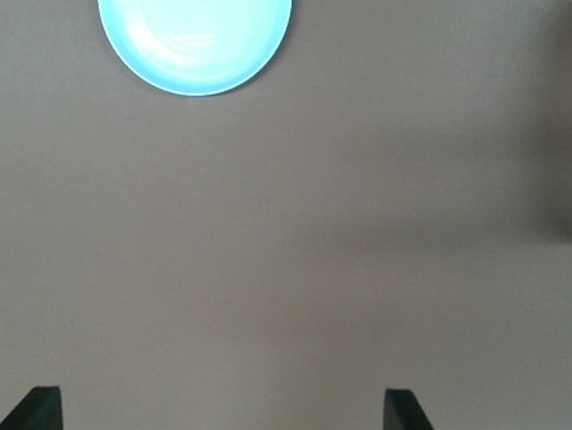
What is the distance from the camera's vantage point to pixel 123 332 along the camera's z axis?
607mm

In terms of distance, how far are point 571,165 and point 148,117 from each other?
435mm

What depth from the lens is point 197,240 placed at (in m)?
0.58

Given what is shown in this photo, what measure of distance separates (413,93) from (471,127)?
0.225ft

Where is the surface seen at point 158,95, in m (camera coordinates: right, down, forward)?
(-0.130, -0.122, 0.547)

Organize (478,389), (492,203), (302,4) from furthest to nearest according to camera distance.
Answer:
(478,389), (492,203), (302,4)

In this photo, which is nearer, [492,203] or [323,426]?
[492,203]

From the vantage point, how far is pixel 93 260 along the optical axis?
1.926 ft

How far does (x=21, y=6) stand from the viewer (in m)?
0.53

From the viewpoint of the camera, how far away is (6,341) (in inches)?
23.94

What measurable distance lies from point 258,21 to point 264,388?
39.8 centimetres

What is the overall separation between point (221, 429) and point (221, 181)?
295 mm

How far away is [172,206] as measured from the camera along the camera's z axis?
57.4 cm

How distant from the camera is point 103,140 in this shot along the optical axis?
0.56 meters

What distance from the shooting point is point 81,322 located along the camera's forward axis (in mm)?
604

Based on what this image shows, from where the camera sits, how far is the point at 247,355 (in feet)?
2.02

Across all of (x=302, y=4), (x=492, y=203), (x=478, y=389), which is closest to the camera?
(x=302, y=4)

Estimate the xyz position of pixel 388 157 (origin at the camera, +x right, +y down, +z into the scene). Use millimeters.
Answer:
(104, -59, 566)

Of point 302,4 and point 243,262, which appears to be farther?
point 243,262

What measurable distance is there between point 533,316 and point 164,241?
16.16 inches

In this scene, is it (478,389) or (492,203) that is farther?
(478,389)

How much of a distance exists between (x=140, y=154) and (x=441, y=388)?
1.391ft

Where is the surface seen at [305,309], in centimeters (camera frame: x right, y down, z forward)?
(2.0, 10.4, 60.4)
